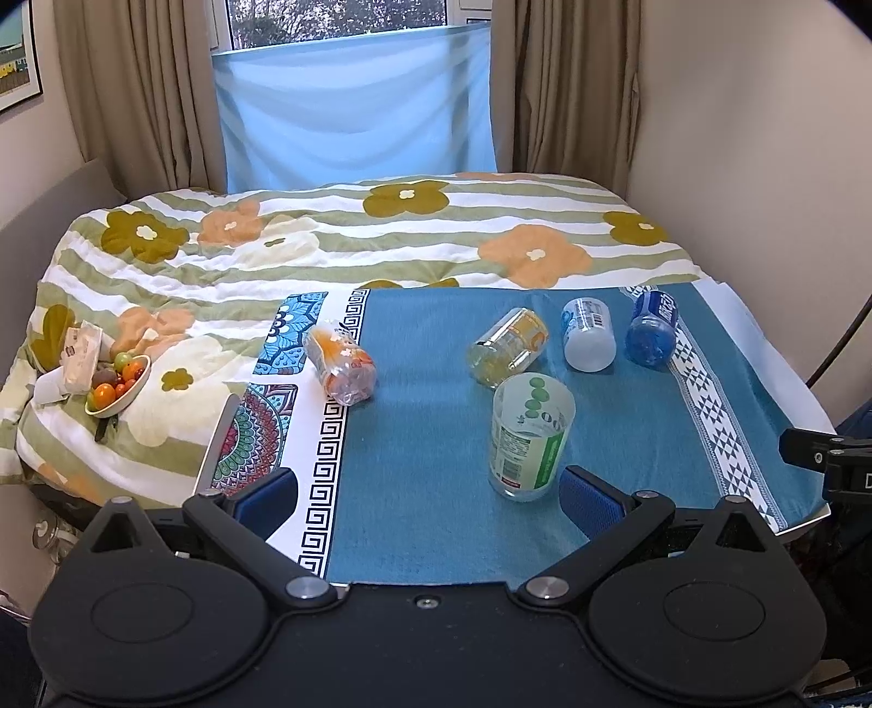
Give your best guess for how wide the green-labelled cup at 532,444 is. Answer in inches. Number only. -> 2.4
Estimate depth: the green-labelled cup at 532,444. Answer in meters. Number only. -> 0.289
